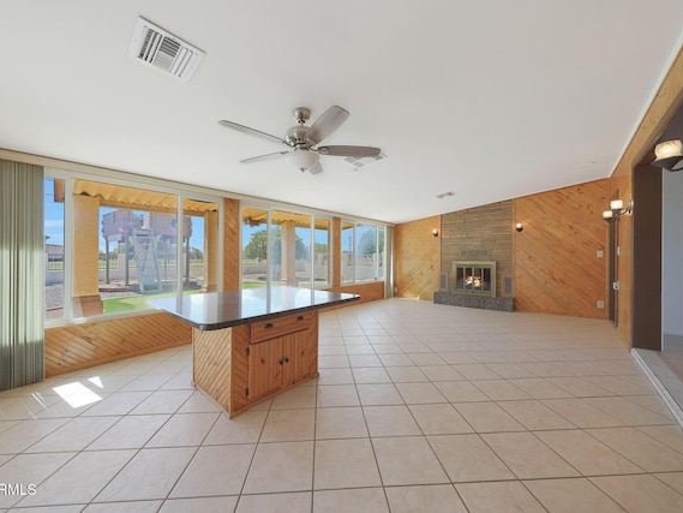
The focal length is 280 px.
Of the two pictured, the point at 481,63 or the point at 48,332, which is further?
the point at 48,332

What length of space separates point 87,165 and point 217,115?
6.57ft

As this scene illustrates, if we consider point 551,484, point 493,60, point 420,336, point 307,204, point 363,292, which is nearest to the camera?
point 551,484

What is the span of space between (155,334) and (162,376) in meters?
1.02

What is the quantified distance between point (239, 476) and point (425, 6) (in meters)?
2.83

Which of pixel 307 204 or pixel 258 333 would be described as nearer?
pixel 258 333

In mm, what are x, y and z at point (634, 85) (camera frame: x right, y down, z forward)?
(2552, -1490, 2499)

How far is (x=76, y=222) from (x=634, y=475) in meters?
5.37

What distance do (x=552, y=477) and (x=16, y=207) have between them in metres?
4.87

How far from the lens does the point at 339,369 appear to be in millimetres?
3145

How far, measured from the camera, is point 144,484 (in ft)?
5.02

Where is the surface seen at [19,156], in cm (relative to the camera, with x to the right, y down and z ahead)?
(-315, -97, 261)

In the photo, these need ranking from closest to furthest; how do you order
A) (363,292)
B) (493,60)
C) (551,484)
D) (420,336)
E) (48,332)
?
(551,484) < (493,60) < (48,332) < (420,336) < (363,292)

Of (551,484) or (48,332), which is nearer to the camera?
(551,484)

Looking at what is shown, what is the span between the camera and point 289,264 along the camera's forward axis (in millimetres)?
6100

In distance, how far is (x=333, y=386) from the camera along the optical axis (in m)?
2.73

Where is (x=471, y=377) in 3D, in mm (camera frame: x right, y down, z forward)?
(1349, 1270, 2939)

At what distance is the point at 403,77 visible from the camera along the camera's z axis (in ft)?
6.64

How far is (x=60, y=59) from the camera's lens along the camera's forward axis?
159 centimetres

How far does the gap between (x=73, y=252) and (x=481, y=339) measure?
558 centimetres

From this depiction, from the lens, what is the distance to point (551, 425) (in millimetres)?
2120

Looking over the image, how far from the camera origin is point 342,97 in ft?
7.19

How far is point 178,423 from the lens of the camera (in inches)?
82.4
